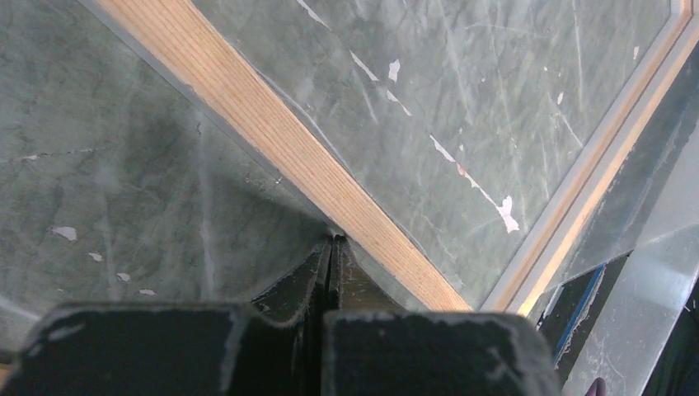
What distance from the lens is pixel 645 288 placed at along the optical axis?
1.506 ft

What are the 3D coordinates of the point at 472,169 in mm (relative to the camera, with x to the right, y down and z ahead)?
(69, -17, 197)

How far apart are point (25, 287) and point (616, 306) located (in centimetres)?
50.7

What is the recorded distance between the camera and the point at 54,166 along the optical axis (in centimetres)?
9.5

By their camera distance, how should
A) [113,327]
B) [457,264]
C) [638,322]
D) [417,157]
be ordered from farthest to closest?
[638,322], [457,264], [417,157], [113,327]

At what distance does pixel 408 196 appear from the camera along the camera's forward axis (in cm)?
17.4

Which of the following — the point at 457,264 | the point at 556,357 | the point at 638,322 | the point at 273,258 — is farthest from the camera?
the point at 638,322

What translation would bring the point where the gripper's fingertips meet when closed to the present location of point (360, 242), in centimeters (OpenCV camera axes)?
(1.1, 0.1, 0.8)

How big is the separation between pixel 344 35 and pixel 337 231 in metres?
0.08

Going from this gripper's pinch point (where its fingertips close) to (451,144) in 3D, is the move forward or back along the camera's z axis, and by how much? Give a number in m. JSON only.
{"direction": "forward", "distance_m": 0.033}

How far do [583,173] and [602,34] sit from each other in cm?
9.6

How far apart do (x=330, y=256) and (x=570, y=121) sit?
0.22 m

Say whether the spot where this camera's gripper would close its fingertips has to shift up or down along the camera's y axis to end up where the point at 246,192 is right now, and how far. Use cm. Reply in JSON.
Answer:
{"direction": "up", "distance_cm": 2.0}

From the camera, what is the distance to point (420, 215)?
0.18 metres

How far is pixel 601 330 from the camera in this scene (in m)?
0.39

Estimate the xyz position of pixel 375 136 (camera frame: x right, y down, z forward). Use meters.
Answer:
(0.012, -0.027, 0.153)

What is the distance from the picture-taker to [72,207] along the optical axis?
100 mm

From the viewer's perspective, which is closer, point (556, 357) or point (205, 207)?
point (205, 207)

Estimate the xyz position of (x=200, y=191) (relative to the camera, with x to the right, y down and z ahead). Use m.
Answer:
(-0.049, -0.003, 0.119)

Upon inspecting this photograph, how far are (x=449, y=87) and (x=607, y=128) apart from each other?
179 millimetres

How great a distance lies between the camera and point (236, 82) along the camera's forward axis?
11.2cm

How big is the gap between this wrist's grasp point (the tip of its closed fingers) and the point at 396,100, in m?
0.07

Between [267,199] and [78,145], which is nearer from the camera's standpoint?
[78,145]

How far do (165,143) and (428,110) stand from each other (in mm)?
113

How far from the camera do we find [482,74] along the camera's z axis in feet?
0.60

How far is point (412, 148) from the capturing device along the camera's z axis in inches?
6.58
